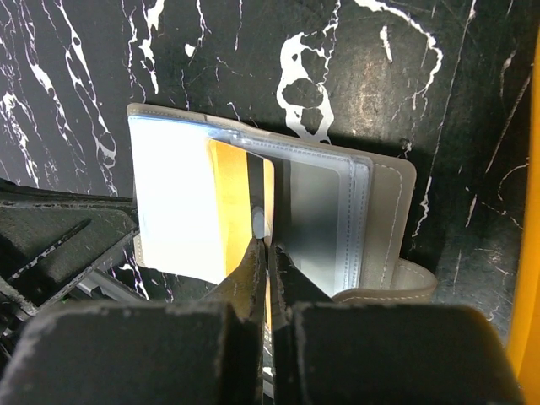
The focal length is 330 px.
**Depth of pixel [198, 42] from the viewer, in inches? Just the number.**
5.8

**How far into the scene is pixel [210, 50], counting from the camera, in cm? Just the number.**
14.6

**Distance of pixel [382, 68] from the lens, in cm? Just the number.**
10.9

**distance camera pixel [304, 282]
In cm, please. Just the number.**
9.5

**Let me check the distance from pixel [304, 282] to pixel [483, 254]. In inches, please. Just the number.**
2.7

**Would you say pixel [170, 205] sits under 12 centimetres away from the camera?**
No

